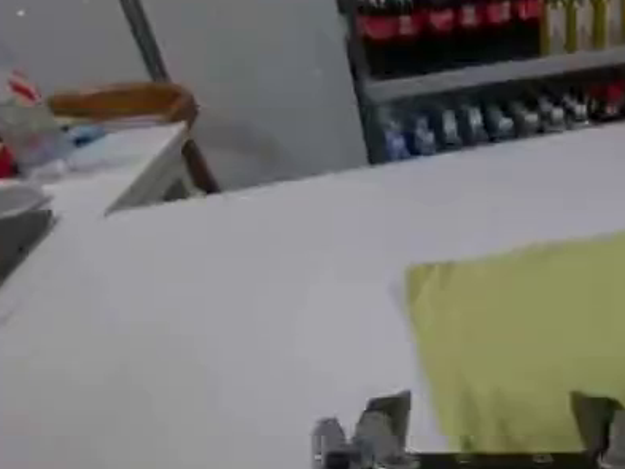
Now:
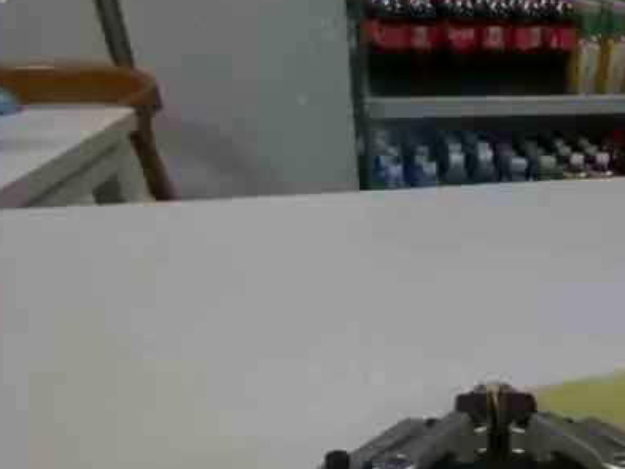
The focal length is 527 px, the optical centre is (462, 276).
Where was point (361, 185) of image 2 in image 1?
[370, 160]
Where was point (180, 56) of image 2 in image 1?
[205, 63]
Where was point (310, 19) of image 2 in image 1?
[312, 14]
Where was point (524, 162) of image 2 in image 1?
[510, 122]
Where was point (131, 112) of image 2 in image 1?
[183, 126]
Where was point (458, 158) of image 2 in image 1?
[452, 125]
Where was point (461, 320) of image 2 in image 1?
[409, 242]
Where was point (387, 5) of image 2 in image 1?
[373, 1]
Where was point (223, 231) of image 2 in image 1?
[267, 207]
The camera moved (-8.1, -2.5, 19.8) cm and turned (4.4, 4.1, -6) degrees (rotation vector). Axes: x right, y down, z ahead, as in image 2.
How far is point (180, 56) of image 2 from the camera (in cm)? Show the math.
Match in image 1: (205, 63)
Lens distortion: small
Corrected for the turn = (205, 63) rotated by (-4.4, -4.1, 6) degrees = (187, 74)
Disparity in y = 74 - 56 = 18 px
Pixels from centre = 74 - 276 = -202 px
Depth = (focal length * move down - pixels from centre * move ahead) / disparity = (527 * (-2.5) - (-202) * 19.8) / 18 = (-1317.5 - (-3999.6)) / 18 = 2682.1 / 18 = 149.0 cm
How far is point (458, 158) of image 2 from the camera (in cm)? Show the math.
Match in image 1: (452, 125)
Lens distortion: small
Corrected for the turn = (452, 125) rotated by (-4.4, -4.1, 6) degrees = (428, 165)
Disparity in x = 428 - 458 = -30 px
Pixels from centre = 428 - 462 = -34 px
Depth = (focal length * move right - pixels from centre * move ahead) / disparity = (527 * (-8.1) - (-34) * 19.8) / (-30) = (-4268.7 - (-673.2)) / (-30) = -3595.5 / (-30) = 119.8 cm
